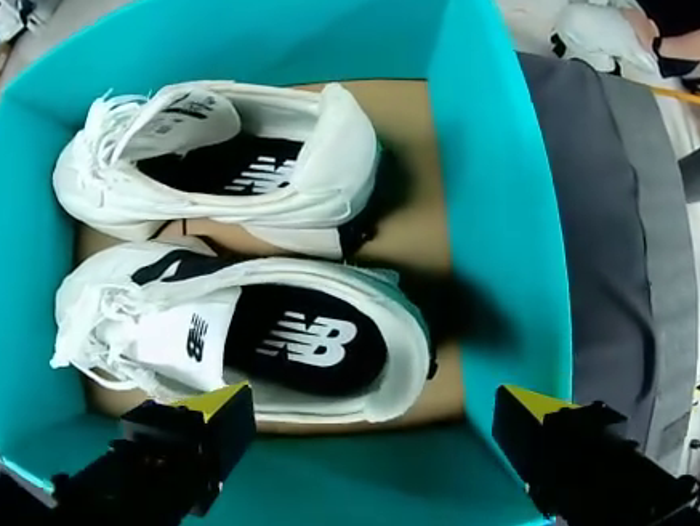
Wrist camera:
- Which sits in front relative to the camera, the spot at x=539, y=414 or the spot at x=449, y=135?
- The spot at x=539, y=414.
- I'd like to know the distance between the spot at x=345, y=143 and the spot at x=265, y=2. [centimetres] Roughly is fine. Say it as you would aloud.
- Twelve centimetres.
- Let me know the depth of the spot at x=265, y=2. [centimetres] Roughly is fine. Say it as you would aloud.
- Sixteen centimetres.
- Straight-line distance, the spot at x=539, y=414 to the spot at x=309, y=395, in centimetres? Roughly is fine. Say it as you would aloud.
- Thirteen centimetres.
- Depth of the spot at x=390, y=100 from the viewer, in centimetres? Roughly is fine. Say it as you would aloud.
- Twenty-five centimetres.
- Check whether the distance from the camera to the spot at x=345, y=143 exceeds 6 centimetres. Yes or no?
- Yes.
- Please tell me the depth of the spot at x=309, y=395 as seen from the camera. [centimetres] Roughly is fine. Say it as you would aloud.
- Seventeen centimetres.
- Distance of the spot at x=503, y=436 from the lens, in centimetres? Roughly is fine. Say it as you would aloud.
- Nine centimetres.
